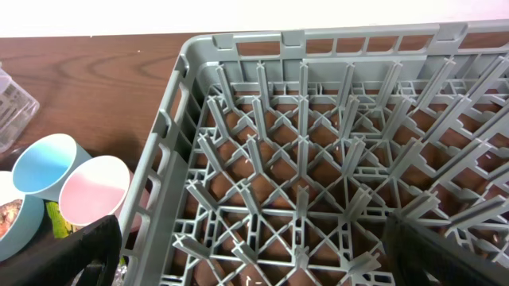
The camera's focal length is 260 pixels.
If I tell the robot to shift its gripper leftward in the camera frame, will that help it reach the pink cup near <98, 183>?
Yes.
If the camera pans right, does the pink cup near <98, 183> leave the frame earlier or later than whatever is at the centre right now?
Earlier.
